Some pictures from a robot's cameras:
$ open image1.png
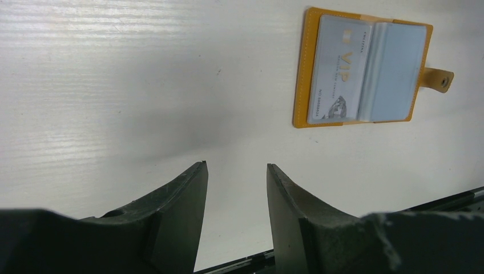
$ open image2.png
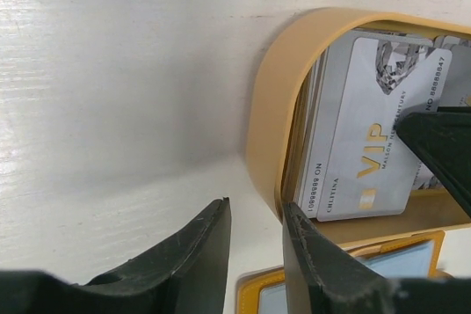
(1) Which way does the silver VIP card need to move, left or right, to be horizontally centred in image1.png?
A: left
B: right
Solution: A
